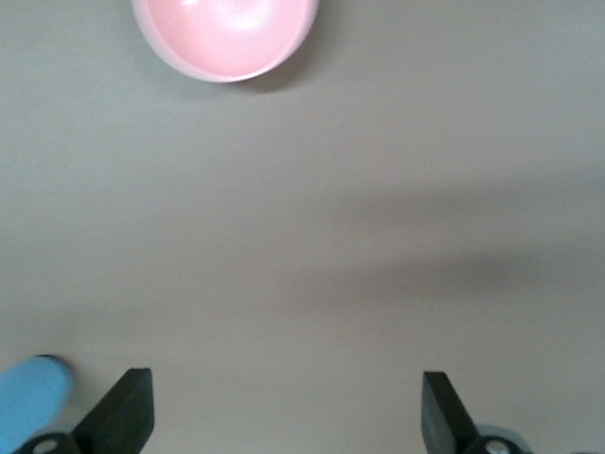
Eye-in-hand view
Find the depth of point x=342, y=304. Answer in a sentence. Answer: The camera is separated from point x=342, y=304 by 45.2 centimetres.
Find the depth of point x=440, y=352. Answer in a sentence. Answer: The camera is separated from point x=440, y=352 by 45.7 centimetres.
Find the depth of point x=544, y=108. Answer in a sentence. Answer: The camera is separated from point x=544, y=108 by 40.0 centimetres.
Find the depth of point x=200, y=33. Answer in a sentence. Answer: The camera is separated from point x=200, y=33 by 38.9 centimetres.
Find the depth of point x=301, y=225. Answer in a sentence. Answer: The camera is separated from point x=301, y=225 by 43.7 centimetres.
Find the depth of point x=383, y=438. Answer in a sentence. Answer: The camera is separated from point x=383, y=438 by 48.2 centimetres.
